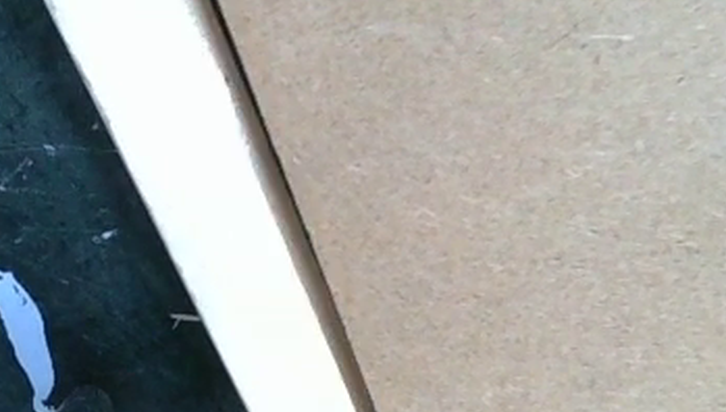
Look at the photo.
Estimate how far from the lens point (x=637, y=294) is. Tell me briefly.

The estimated depth of point (x=637, y=294) from the camera is 0.150 m.

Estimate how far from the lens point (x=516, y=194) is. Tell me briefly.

The estimated depth of point (x=516, y=194) from the camera is 0.139 m.

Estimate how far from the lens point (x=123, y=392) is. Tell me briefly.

The estimated depth of point (x=123, y=392) from the camera is 0.143 m.

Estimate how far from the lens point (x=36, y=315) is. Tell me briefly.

The estimated depth of point (x=36, y=315) from the camera is 0.132 m.

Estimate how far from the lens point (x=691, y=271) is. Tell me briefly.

The estimated depth of point (x=691, y=271) from the camera is 0.151 m.

